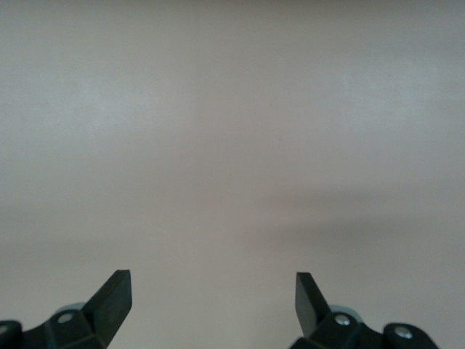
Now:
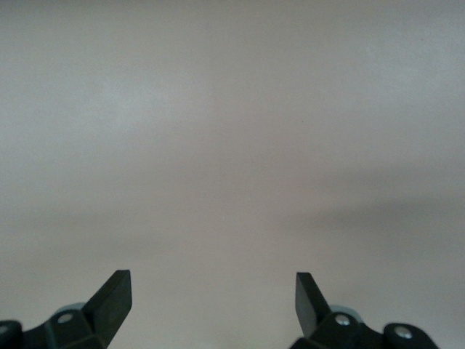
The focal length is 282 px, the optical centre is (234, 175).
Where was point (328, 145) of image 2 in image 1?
[302, 163]
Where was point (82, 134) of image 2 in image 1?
[55, 133]
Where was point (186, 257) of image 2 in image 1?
[155, 267]
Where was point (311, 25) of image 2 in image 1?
[294, 50]
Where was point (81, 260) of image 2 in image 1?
[39, 267]
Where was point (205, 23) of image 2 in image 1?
[194, 36]
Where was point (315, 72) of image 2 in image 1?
[295, 94]
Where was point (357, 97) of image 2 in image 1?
[331, 121]
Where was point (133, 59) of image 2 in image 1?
[117, 63]
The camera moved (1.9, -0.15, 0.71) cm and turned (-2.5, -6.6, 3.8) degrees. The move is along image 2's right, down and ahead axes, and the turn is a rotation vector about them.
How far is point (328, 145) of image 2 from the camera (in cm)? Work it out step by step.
Same point in image 1: (302, 163)
Lens distortion: small
Without the rotation = (302, 163) rotated by (2.5, 6.6, -3.8) degrees = (336, 144)
Parallax in x = 336 - 328 = 8 px, too small to triangulate
Depth ≈ 52.8 cm
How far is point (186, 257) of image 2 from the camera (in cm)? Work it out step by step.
Same point in image 1: (155, 267)
Lens distortion: small
Without the rotation = (155, 267) rotated by (2.5, 6.6, -3.8) degrees = (195, 255)
Parallax in x = 195 - 186 = 9 px, too small to triangulate
Depth ≈ 58.5 cm
